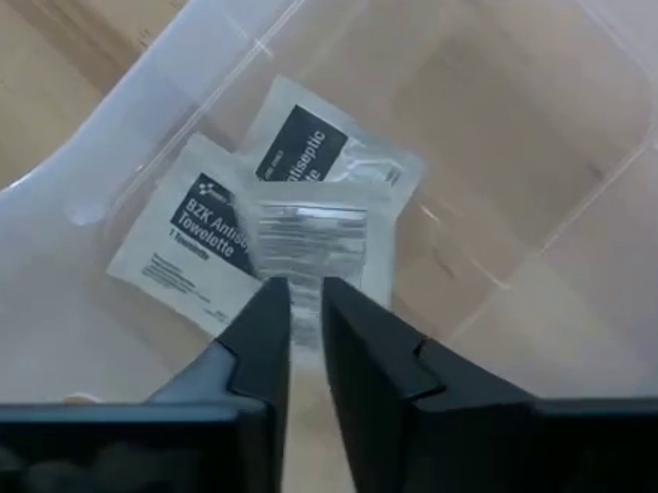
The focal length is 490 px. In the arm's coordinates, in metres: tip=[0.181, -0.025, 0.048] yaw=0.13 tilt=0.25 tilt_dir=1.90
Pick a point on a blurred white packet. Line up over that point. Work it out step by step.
Blurred white packet: pixel (317, 233)
Going straight down, the gripper lands at: (310, 260)
Error right in the picture ≈ 0.002 m
Error up in the picture ≈ 0.009 m
Picture right, in the arm's axes = (cos(yaw), sin(yaw)) = (cos(0.13), sin(0.13)) = (0.992, 0.130)
Picture up, in the arm's axes = (-sin(yaw), cos(yaw)) = (-0.130, 0.992)
Move = error right · picture right + error up · picture up = 0.002 · (0.992, 0.130) + 0.009 · (-0.130, 0.992) = (0.001, 0.009) m
Goal = tip + move = (0.181, -0.025) + (0.001, 0.009) = (0.182, -0.016) m
Length of the move = √(0.001² + 0.009²) = 0.009 m
Lined up before the move (within 0.02 m)? 0.009 < 0.02, so yes
